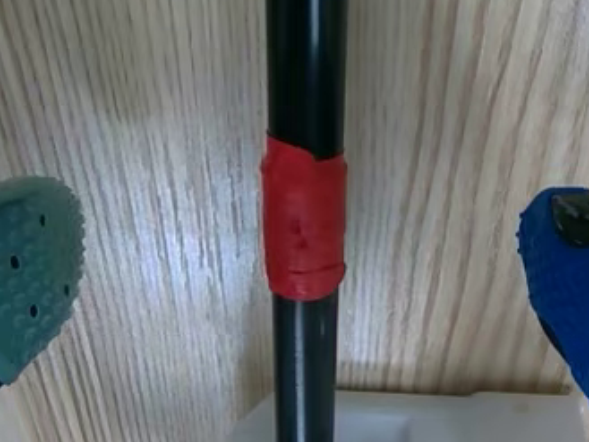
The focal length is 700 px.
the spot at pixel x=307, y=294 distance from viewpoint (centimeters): 12
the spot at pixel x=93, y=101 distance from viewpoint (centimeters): 13
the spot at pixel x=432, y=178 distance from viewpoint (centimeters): 13
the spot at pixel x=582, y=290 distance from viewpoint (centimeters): 9
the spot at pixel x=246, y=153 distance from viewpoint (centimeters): 13
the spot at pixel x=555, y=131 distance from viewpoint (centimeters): 13
